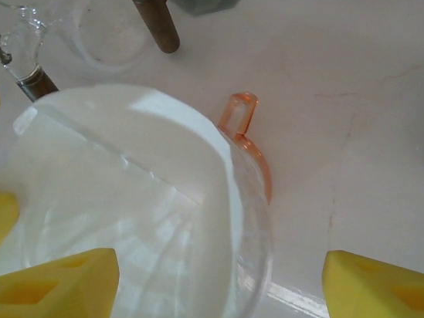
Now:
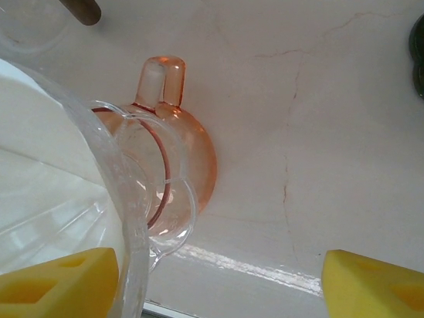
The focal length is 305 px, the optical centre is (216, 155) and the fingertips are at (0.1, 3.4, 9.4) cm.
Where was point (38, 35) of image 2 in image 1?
[118, 55]
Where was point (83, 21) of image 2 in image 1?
[164, 50]
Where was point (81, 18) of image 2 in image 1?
[163, 47]
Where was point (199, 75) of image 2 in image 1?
[262, 107]
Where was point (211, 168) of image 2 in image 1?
[266, 193]
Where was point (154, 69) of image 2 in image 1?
[238, 106]
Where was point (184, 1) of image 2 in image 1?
[254, 38]
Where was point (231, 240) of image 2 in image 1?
[276, 260]
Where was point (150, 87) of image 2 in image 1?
[234, 121]
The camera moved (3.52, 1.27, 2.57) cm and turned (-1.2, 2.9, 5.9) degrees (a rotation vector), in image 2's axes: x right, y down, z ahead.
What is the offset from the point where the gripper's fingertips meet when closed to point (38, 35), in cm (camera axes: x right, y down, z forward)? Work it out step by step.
In image 1: (118, 55)
Lens distortion: small
Corrected for the turn = (118, 55) rotated by (1.2, -2.9, -5.9) degrees = (90, 58)
Disparity in x = 90 - 38 = 52 px
Pixels from centre = 90 - 216 = -126 px
Depth = (focal length × move right - pixels from centre × move ahead) / disparity = (305 × 3.52 - (-126) × 2.57) / 52 = (1073.6 - (-323.82)) / 52 = 1397.42 / 52 = 26.9 cm
Right of the camera ≈ -15.9 cm
Down from the camera ≈ -10.8 cm
Offset = (right, down, depth) - fingertips = (-15.9, -10.8, 26.9) - (0.1, 3.4, 9.4) = (-16.0, -14.2, 17.5) cm
If I closed now, would that point be between the fingertips? no
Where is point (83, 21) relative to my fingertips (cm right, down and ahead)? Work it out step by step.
In image 1: (164, 50)
Lens distortion: small
Corrected for the turn = (164, 50) rotated by (1.2, -2.9, -5.9) degrees = (136, 48)
Disparity in x = 136 - 83 = 53 px
Pixels from centre = 136 - 216 = -80 px
Depth = (focal length × move right - pixels from centre × move ahead) / disparity = (305 × 3.52 - (-80) × 2.57) / 53 = (1073.6 - (-205.6)) / 53 = 1279.2 / 53 = 24.1 cm
Right of the camera ≈ -10.7 cm
Down from the camera ≈ -10.8 cm
Offset = (right, down, depth) - fingertips = (-10.7, -10.8, 24.1) - (0.1, 3.4, 9.4) = (-10.8, -14.2, 14.7) cm
If I closed now, would that point be between the fingertips? no
